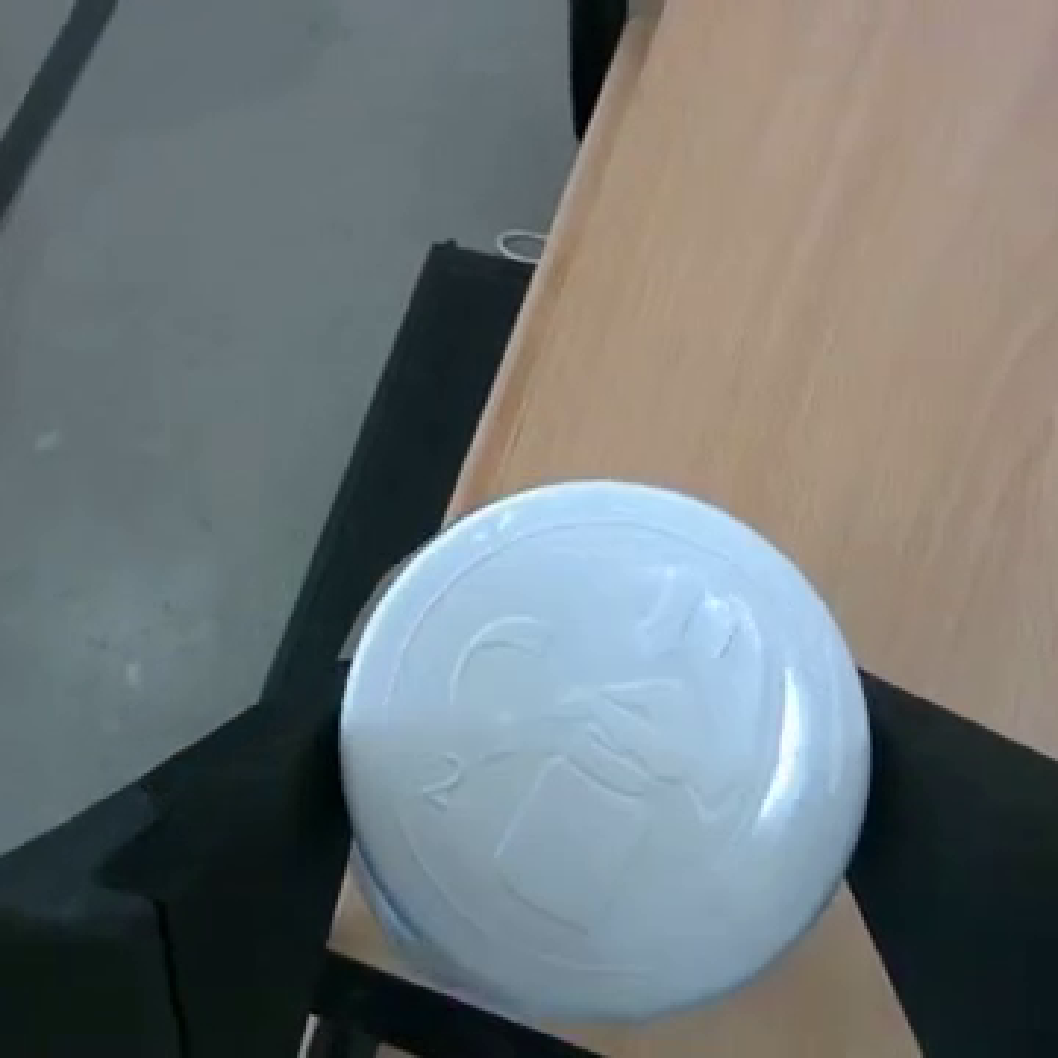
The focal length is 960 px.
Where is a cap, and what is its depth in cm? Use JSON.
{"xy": [606, 753], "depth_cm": 8.6}
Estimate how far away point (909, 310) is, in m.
0.229
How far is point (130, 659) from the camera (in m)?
1.226
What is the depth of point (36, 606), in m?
1.263
